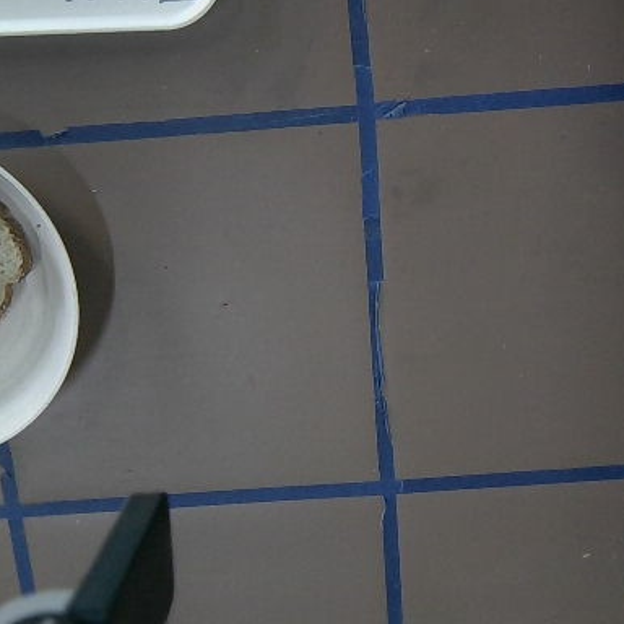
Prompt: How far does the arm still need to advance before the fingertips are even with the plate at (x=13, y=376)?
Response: 29.9 centimeters along the approach axis.

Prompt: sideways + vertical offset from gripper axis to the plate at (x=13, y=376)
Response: The gripper should go 21.4 centimeters to the left and 6.3 centimeters down.

